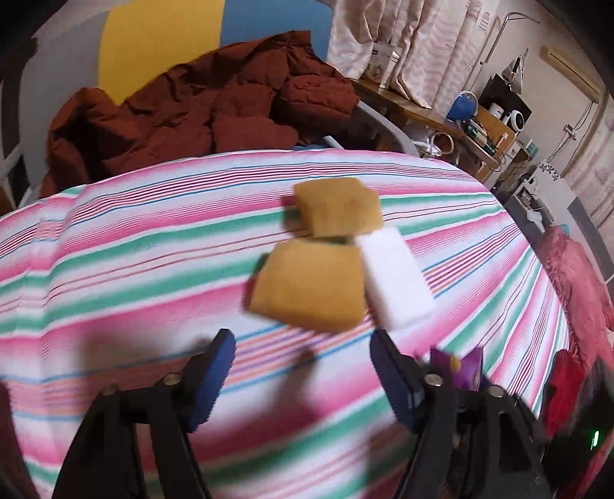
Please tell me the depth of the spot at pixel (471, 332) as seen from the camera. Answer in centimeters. Approx. 19.3 centimeters
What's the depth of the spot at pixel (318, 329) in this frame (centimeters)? Approx. 15.8 centimeters
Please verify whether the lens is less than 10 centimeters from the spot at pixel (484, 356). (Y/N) N
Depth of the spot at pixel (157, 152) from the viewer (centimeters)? Approx. 40.8 centimeters
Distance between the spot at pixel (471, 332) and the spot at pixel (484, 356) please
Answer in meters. Approx. 0.032 meters
